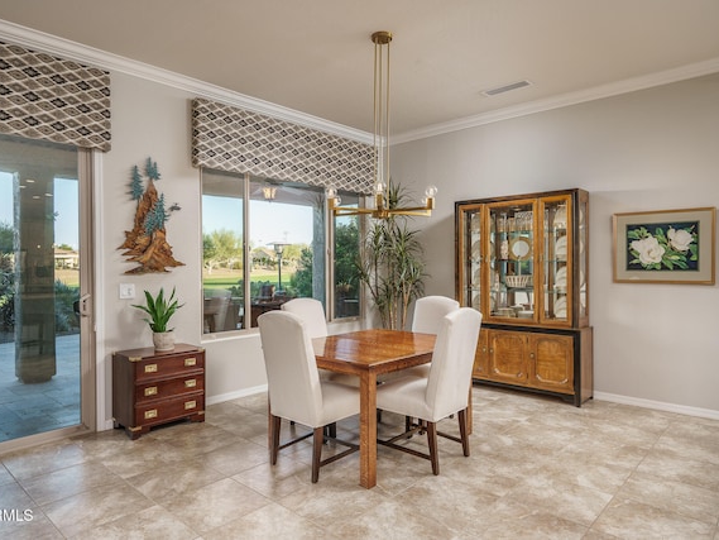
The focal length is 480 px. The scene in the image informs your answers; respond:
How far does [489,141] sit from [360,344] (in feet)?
9.86

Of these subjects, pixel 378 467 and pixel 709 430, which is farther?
pixel 709 430

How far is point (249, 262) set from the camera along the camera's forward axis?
4.79 meters

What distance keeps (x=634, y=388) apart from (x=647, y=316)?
0.65 meters

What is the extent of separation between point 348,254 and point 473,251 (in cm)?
154

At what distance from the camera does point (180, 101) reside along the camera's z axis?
4.15 metres

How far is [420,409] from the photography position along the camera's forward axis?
9.49ft

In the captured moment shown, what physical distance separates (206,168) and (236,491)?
2.86 metres

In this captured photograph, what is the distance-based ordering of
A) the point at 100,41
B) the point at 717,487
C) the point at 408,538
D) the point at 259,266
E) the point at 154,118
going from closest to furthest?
the point at 408,538, the point at 717,487, the point at 100,41, the point at 154,118, the point at 259,266

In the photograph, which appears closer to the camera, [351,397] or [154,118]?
[351,397]

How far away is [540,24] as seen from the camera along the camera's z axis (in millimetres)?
3250

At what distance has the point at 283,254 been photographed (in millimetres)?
5198

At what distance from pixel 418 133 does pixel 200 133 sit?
269cm

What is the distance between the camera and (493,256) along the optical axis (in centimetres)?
492

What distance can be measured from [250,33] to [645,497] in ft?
12.2

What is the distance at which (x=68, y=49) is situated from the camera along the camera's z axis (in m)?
3.41

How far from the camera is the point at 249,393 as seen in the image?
467 centimetres

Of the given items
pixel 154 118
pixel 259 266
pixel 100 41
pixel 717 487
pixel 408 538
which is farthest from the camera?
pixel 259 266

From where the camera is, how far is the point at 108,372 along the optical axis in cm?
368

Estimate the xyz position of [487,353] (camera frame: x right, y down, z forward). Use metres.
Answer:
(1.27, 0.83, 4.85)

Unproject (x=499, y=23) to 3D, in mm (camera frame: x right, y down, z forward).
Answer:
(927, -1632, 3234)

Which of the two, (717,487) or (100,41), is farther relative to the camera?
(100,41)

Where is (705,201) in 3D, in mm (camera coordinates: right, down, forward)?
(2794, -551, 3992)
